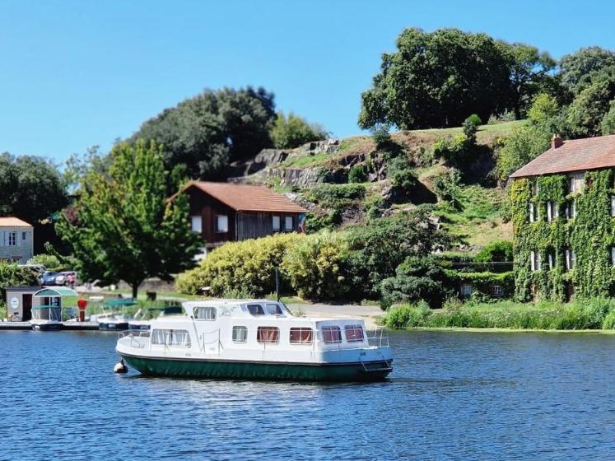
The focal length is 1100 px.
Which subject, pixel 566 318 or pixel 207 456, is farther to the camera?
pixel 566 318

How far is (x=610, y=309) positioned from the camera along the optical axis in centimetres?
7235

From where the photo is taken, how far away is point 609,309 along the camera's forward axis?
7241 centimetres

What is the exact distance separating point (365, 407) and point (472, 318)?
3641 centimetres

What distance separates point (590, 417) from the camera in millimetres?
36258

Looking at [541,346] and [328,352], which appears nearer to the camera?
[328,352]

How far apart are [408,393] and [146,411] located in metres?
10.7

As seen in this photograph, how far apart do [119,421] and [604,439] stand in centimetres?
1652

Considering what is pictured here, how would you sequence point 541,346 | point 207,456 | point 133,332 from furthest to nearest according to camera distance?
point 133,332 → point 541,346 → point 207,456

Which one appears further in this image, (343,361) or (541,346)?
(541,346)

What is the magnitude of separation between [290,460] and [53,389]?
21504mm

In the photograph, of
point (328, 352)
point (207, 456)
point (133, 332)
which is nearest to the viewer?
point (207, 456)

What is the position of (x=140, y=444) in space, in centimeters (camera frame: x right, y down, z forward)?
(-498, 637, 3275)

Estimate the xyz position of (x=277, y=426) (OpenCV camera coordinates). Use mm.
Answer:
(-1014, 6498, 36370)

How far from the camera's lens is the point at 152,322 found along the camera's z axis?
5457 cm

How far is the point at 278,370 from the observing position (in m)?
49.2

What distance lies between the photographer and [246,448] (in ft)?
104

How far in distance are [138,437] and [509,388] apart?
55.3 feet

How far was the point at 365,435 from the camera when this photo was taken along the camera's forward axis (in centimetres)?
3387

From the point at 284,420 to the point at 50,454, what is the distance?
30.7 feet

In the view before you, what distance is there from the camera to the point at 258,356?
49526 millimetres

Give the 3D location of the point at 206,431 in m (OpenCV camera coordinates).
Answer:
(-3.25, 6.45, 35.13)

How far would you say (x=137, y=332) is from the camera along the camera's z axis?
3059 inches
